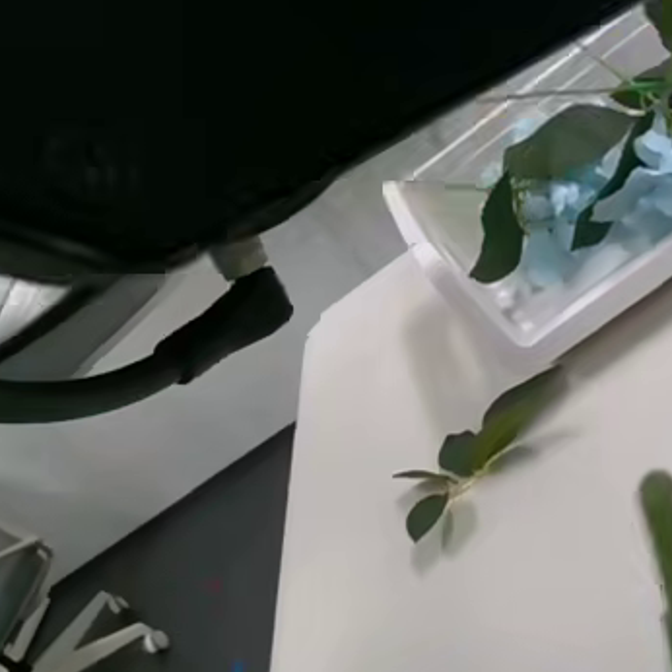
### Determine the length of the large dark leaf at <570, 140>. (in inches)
3.5 in.

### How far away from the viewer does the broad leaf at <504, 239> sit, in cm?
59.5 cm.

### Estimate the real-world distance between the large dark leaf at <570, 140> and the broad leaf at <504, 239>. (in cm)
9.1 cm.

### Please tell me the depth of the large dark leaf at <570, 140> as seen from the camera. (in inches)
23.2 in.

